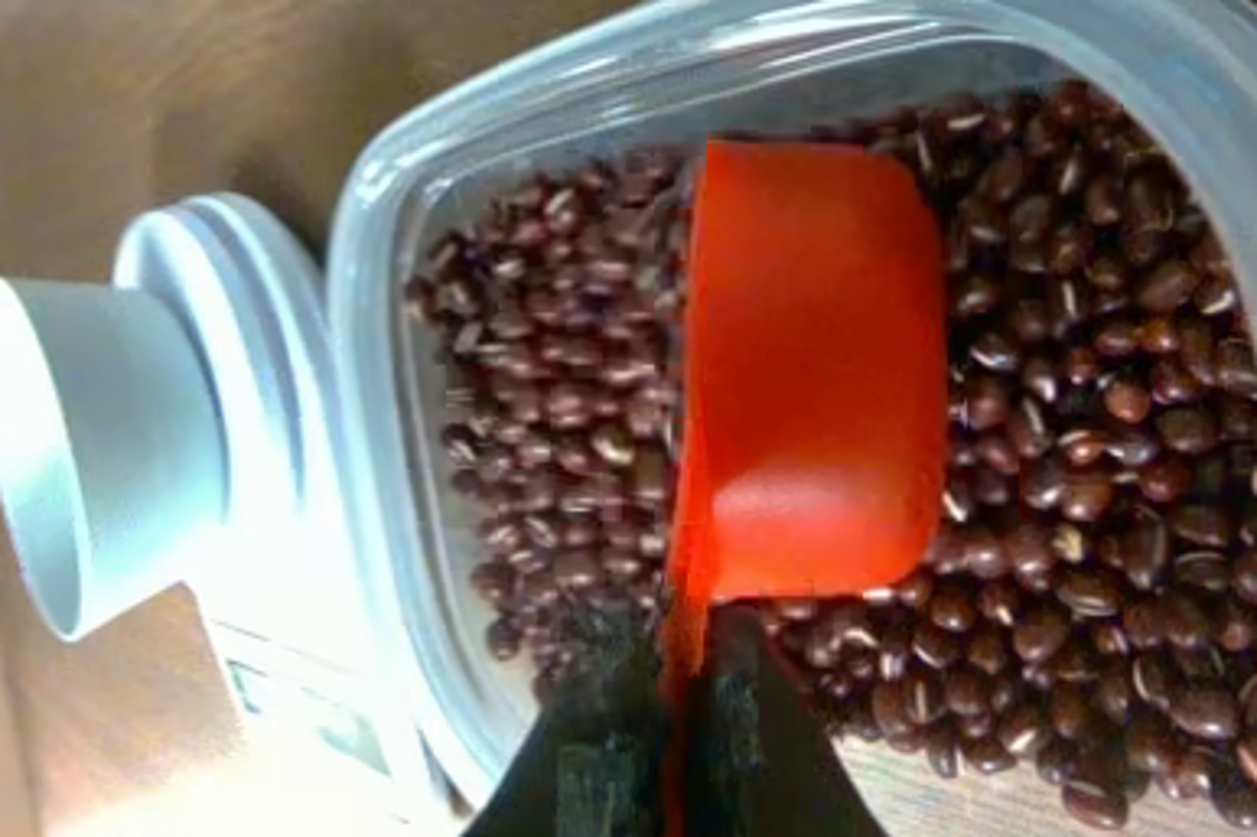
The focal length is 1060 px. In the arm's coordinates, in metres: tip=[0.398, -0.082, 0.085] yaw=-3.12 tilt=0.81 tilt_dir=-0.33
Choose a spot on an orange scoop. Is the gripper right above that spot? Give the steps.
Orange scoop: pixel (812, 262)
Where the gripper would land: (1026, 483)
Error right in the image: about -0.009 m
Error up in the image: about 0.031 m
Image right, in the arm's axes = (cos(yaw), sin(yaw)) = (cos(-3.12), sin(-3.12)) = (-1.000, -0.022)
Image up, in the arm's axes = (-sin(yaw), cos(yaw)) = (0.022, -1.000)
Move = error right * image right + error up * image up = -0.009 * (-1.000, -0.022) + 0.031 * (0.022, -1.000) = (0.010, -0.031) m
Goal = tip + move = (0.398, -0.082) + (0.010, -0.031) = (0.408, -0.113) m
Length of the move = sqrt(0.010^2 + (-0.031)^2) = 0.033 m
Lined up (within 0.02 m)? 0.033 >= 0.02, so no
